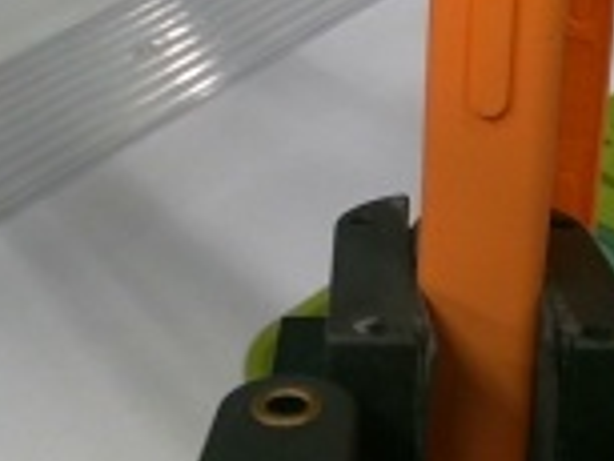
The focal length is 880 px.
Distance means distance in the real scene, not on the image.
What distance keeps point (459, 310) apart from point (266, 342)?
0.14 meters

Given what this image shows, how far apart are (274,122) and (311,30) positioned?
0.188ft

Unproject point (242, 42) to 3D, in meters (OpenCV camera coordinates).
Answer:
(-0.025, -0.075, 0.346)

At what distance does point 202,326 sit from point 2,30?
0.19 meters

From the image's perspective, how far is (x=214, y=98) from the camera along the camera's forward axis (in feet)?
1.05

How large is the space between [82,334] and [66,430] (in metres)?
0.03

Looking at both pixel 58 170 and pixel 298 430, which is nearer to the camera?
pixel 298 430

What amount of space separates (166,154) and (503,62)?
9.35 inches

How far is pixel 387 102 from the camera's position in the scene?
298 millimetres

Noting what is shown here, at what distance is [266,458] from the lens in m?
0.06

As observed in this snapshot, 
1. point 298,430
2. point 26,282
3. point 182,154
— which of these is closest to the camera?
point 298,430

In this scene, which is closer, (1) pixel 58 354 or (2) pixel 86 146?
(1) pixel 58 354

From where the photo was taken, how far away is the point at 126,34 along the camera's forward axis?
368 mm

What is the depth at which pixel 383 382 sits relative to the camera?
0.07 metres

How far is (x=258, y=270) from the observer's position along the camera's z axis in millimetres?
253

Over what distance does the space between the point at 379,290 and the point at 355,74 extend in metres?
0.24

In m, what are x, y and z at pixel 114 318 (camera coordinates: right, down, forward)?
(-0.054, 0.025, 0.251)

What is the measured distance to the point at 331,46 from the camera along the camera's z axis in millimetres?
331

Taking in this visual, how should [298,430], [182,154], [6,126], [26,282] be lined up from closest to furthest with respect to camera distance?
[298,430] → [26,282] → [182,154] → [6,126]

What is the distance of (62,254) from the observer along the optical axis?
0.28m

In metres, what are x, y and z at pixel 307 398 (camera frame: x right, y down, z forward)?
(0.000, 0.013, 0.071)

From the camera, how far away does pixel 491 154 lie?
76mm

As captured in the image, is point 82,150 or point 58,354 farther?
point 82,150
